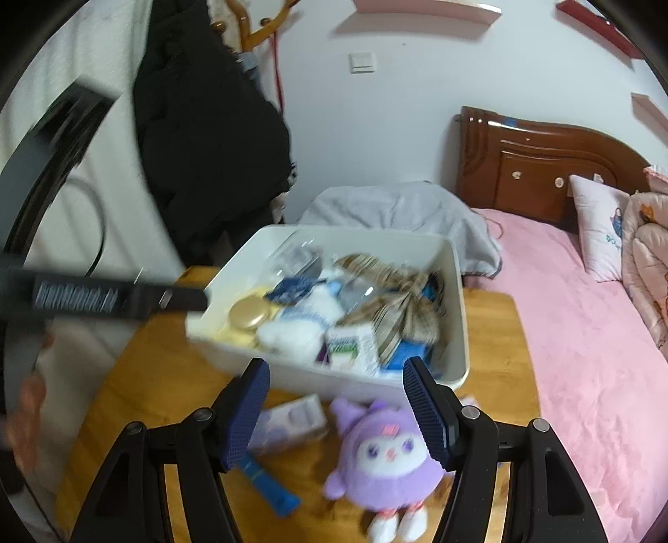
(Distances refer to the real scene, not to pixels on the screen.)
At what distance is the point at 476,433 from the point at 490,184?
3.076 feet

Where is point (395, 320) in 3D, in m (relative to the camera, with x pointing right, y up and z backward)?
(0.060, -0.026, -0.267)

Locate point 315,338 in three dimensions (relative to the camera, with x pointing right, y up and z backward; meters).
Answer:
(-0.023, -0.044, -0.259)

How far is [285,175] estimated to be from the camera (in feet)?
1.924

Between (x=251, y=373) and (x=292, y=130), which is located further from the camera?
(x=292, y=130)

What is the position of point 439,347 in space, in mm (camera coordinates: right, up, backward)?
(114, -59, -273)

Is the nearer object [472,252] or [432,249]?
[432,249]

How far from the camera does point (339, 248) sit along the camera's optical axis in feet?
1.323

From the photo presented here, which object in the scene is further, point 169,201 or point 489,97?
point 489,97

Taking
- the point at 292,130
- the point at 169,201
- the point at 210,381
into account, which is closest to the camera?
the point at 210,381

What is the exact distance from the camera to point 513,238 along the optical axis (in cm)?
65.5

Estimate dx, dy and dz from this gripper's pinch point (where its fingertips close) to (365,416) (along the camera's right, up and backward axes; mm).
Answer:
(23, -71, -83)

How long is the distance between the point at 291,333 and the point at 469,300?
0.897 ft

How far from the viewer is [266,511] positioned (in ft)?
0.590

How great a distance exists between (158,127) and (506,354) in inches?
28.93

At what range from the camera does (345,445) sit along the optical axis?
0.646ft

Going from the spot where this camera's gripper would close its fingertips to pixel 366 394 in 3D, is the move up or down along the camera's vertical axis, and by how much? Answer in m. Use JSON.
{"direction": "down", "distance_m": 0.054}

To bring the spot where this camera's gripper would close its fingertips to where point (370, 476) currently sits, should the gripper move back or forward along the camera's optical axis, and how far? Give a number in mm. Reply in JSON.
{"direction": "forward", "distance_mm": 33}

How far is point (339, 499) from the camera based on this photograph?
0.622 ft

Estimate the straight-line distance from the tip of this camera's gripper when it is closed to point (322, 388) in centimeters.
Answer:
12.4

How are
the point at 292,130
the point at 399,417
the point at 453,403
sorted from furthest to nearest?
the point at 292,130 > the point at 399,417 > the point at 453,403

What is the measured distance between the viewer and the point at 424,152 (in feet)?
2.717

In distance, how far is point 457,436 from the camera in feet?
0.214

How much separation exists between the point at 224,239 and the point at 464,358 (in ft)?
2.258

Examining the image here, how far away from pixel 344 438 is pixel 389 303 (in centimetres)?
15.1

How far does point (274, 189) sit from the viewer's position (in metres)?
0.587

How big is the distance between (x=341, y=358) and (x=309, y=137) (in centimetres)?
95.3
